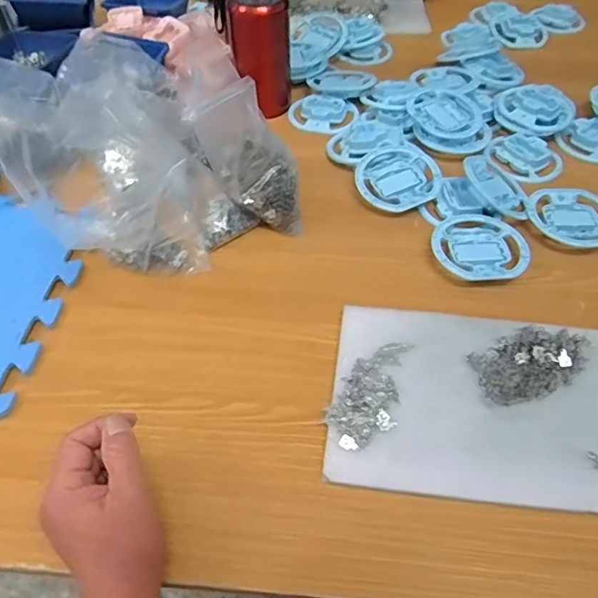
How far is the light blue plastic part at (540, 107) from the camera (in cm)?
75.6
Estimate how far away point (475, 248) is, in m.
0.593
